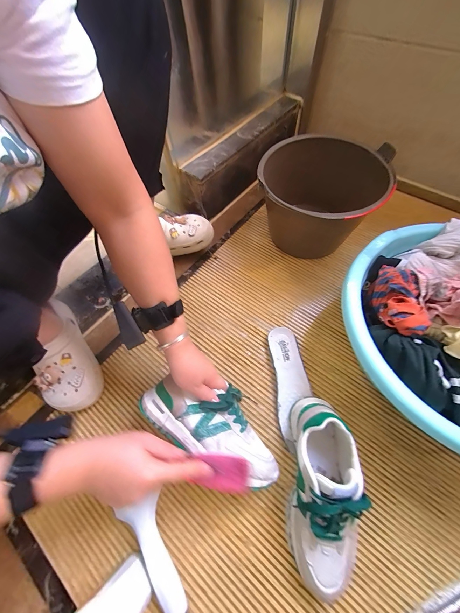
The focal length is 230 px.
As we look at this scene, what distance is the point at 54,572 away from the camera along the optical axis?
363mm

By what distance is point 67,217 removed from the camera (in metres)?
0.433

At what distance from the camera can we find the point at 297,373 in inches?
18.25

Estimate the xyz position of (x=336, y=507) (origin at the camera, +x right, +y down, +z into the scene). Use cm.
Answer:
(13.4, 25.4, 29.5)

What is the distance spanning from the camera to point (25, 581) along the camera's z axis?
1.201 feet

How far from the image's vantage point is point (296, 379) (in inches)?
18.08

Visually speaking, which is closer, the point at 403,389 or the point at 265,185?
the point at 403,389

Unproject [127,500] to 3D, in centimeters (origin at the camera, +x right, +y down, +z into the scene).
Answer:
(-12.2, 23.2, 27.9)

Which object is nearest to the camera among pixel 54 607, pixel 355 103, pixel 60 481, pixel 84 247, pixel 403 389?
pixel 60 481

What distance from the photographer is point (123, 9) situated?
0.270 m

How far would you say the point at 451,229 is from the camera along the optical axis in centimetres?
40.9

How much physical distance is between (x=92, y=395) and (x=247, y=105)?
92.0cm

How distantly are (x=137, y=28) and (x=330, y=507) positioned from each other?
63.8 cm

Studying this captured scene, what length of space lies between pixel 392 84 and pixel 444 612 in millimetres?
1107

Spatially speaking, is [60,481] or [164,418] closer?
[60,481]

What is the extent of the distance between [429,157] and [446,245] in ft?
1.677

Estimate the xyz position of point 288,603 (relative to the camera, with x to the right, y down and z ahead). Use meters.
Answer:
(0.082, 0.416, 0.327)

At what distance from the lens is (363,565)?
1.112 feet

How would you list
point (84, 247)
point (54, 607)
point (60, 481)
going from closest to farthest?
point (60, 481)
point (54, 607)
point (84, 247)

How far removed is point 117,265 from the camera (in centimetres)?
32.1

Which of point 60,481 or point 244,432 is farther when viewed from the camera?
point 244,432

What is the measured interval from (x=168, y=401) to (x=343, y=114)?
40.31 inches

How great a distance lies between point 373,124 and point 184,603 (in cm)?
117.1
